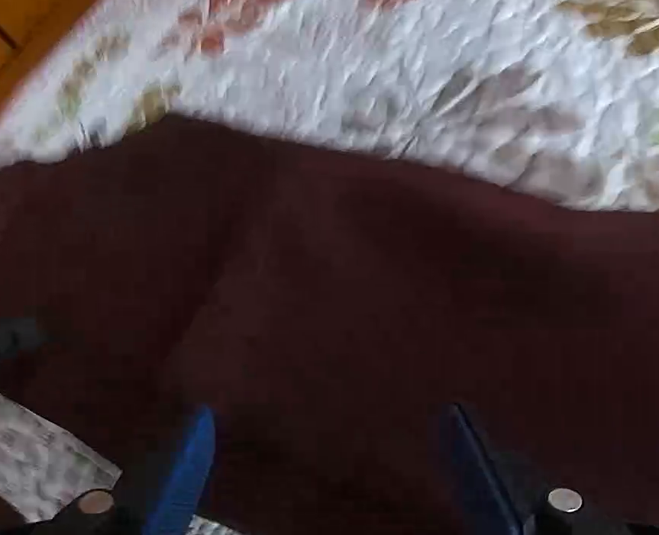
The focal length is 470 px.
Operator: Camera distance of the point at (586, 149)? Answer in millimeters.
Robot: 207 mm.
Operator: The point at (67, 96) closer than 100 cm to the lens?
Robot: Yes.
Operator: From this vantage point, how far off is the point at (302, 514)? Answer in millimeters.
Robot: 164 mm.
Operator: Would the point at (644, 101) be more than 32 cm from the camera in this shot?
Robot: No.
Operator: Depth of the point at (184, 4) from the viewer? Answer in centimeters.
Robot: 48.0 cm.
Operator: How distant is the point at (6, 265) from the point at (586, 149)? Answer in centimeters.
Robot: 42.7 cm.
